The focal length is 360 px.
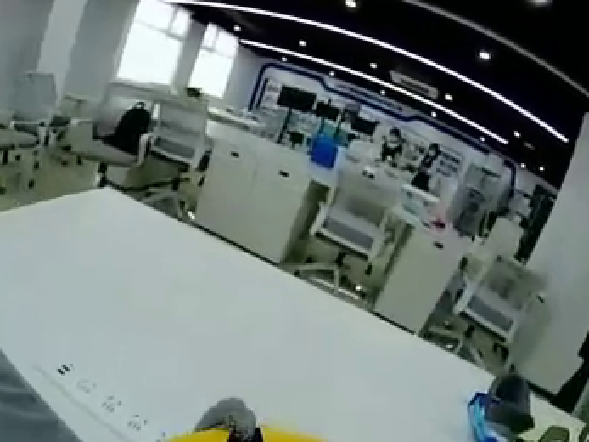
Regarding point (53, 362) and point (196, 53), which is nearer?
point (53, 362)

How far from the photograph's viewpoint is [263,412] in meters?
0.458

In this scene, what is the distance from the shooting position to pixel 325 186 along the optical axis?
9.160ft

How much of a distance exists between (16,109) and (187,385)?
341.1 cm

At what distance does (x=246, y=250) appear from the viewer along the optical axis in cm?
278.6

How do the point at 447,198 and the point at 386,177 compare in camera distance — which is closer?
the point at 386,177

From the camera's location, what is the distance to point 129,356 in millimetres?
451

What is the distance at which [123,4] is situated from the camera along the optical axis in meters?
3.572

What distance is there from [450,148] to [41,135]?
5.966 meters

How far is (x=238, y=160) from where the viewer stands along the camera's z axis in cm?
265.3

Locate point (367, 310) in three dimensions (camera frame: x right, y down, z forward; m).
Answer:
(0.567, 0.658, 2.639)

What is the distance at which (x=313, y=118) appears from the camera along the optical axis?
5.671 meters

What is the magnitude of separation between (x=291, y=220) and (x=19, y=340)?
7.532 ft

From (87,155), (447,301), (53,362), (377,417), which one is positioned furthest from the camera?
(447,301)

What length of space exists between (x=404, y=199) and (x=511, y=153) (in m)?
4.239

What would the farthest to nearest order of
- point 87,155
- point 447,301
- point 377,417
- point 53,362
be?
point 447,301, point 87,155, point 377,417, point 53,362

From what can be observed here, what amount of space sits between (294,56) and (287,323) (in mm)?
5921

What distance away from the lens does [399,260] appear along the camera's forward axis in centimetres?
248.9

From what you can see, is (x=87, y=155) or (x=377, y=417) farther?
(x=87, y=155)

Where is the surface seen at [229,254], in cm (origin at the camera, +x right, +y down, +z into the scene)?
(-16.2, 8.3, 89.6)

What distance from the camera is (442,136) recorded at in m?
5.856

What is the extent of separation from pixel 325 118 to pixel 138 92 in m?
3.556

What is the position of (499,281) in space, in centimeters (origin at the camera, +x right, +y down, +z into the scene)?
(146.2, 36.4, 221.4)
